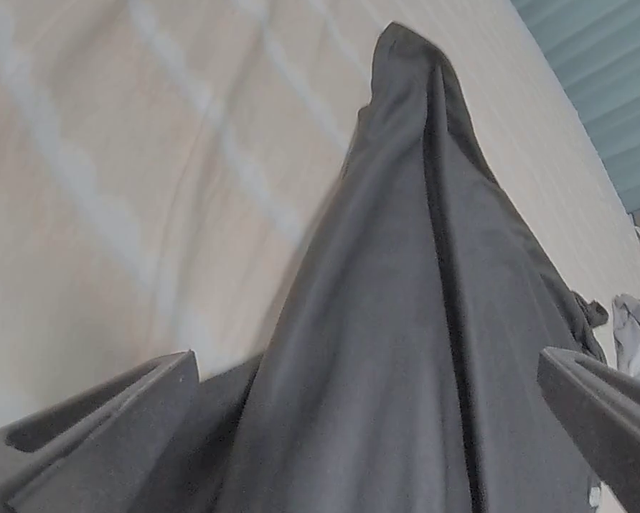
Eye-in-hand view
<question>how far the spot at pixel [586, 120] from the spot at pixel [341, 240]
In cm, please. Tell me briefly.</question>
<answer>Best guess: 162.8 cm.</answer>
<question>Find the real distance, not the image one, between the spot at pixel [241, 126] and the spot at pixel [204, 37]. In cm, please. Tell me briefly.</question>
<answer>Close to 5.8 cm.</answer>
<question>How far back is the spot at pixel [586, 120] relative to the spot at pixel [204, 37], as seen by the camera in cm? Answer in a sentence.</question>
<answer>It's 107.7 cm deeper.</answer>
